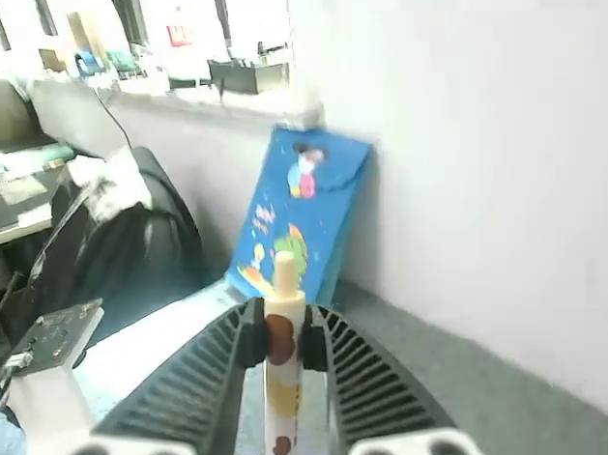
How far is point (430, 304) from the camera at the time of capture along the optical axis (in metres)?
0.587

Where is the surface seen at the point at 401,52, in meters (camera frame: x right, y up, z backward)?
(0.111, 0.199, -0.495)

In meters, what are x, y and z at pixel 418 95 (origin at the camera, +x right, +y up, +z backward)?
(0.131, 0.152, -0.497)

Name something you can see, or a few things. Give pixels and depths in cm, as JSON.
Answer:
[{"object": "blue bag", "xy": [295, 213], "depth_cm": 63.8}, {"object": "cream pen", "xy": [283, 275], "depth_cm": 12.1}, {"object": "white wall", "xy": [479, 139], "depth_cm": 45.8}]

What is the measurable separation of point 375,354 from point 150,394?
0.049 metres

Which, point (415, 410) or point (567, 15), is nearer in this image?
point (415, 410)

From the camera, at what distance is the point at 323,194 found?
1.983 feet

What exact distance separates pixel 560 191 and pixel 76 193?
860 millimetres

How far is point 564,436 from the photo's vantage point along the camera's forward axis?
1.380 ft

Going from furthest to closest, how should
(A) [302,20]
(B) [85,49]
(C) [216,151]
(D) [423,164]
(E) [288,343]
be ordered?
(B) [85,49], (C) [216,151], (A) [302,20], (D) [423,164], (E) [288,343]

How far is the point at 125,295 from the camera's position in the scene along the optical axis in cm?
84.4

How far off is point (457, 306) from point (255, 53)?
533 millimetres

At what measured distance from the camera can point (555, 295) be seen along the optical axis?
0.452m

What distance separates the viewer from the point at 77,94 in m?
1.383

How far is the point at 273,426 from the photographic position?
0.136 metres

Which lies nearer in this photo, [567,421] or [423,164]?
[567,421]

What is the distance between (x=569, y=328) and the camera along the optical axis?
45.1 centimetres

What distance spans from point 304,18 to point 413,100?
0.666 ft
